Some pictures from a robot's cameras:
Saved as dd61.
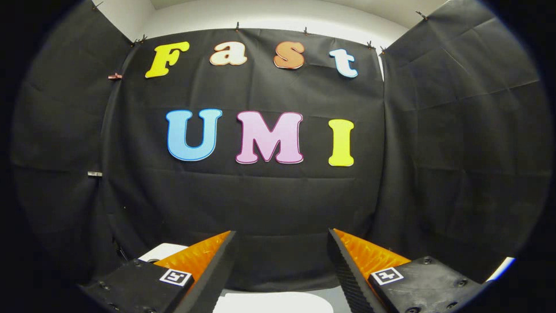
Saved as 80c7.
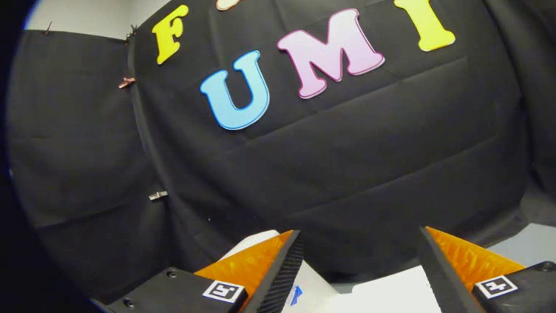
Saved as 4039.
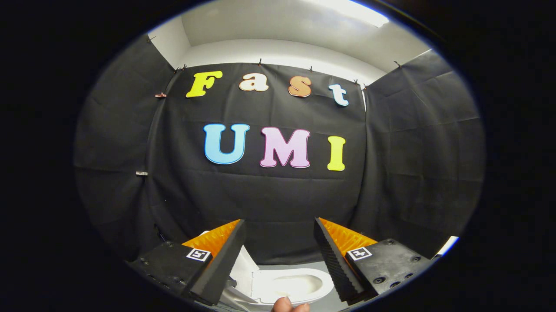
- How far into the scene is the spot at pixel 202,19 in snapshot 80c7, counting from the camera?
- 105.1 cm from the camera.
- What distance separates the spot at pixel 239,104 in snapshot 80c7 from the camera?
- It's 97.0 cm away.
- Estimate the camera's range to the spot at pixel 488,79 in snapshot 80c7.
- Somewhere near 60.7 cm.
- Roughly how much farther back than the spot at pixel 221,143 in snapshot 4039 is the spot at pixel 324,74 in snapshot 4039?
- Around 29.3 cm deeper.
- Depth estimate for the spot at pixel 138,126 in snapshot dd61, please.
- Close to 86.6 cm.
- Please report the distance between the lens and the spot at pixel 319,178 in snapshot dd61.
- Around 96.7 cm.
